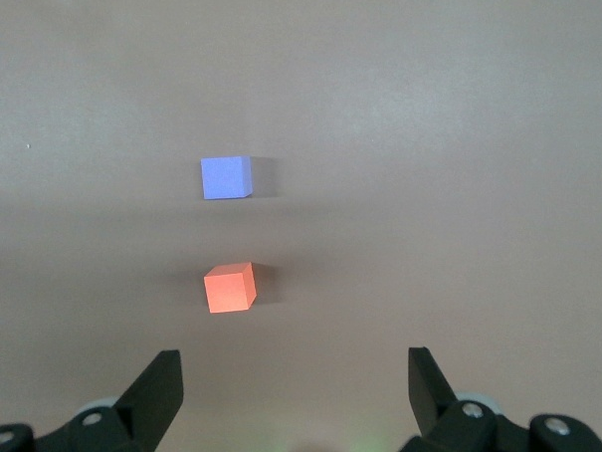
left/right distance from the fingertips to the blue block
[cm] Leave out the unit. Use signs: + is left.
=> 12
According to the camera on the gripper, do we move up or down to point at the blue block?
=> up
